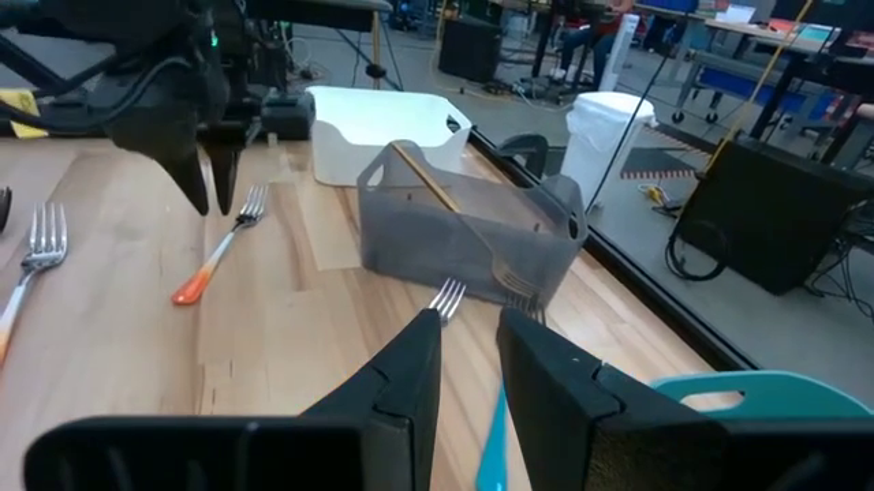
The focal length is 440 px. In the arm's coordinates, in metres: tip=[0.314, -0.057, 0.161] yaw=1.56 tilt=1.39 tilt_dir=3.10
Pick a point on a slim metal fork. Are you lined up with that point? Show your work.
Slim metal fork: at (189, 292)
Going straight down, the gripper lands: below the picture
Gap right in the picture ~ -0.179 m
Gap up in the picture ~ 0.192 m
Picture right, in the arm's axes = (cos(yaw), sin(yaw)) = (cos(1.56), sin(1.56)) = (0.011, 1.000)
Picture up, in the arm's axes = (-sin(yaw), cos(yaw)) = (-1.000, 0.011)
Move = gap right * picture right + gap up * picture up = -0.179 * (0.011, 1.000) + 0.192 * (-1.000, 0.011) = (-0.194, -0.177) m
Goal = tip + move = (0.314, -0.057) + (-0.194, -0.177) = (0.120, -0.234) m
Length of the move = sqrt((-0.194)**2 + (-0.177)**2) = 0.263 m
Lined up (within 0.02 m)? 0.263 >= 0.02, so no
